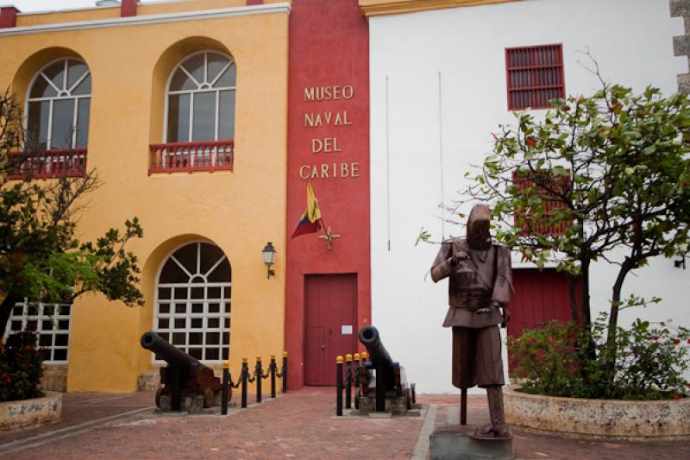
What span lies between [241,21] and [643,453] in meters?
11.6

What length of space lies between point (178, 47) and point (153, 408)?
8213 mm

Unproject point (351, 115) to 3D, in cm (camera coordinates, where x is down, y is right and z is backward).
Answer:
(-251, 14, -1323)

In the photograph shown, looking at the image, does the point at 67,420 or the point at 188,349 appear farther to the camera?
the point at 188,349

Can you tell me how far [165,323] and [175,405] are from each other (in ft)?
14.1

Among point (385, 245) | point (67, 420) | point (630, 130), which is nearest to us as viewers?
point (630, 130)

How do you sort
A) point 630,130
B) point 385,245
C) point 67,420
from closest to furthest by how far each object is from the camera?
point 630,130
point 67,420
point 385,245

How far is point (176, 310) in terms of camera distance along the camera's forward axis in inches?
534

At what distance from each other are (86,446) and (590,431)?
5.89 meters

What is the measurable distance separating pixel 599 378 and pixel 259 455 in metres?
4.15

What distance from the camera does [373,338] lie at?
25.9ft

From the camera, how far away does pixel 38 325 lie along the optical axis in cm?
1370

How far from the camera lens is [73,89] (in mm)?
14781

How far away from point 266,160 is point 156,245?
3034mm

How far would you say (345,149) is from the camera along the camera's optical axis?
43.1ft

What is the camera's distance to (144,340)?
888 cm

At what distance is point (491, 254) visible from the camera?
19.9 ft

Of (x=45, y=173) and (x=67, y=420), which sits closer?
(x=67, y=420)

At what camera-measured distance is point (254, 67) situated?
13.5 meters

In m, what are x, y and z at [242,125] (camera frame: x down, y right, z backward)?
(-2.30, -2.25, -13.34)

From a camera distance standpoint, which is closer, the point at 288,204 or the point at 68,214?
the point at 68,214

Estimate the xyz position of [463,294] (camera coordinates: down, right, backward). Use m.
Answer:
(0.64, 1.17, -5.96)

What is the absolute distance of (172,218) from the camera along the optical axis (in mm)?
13242
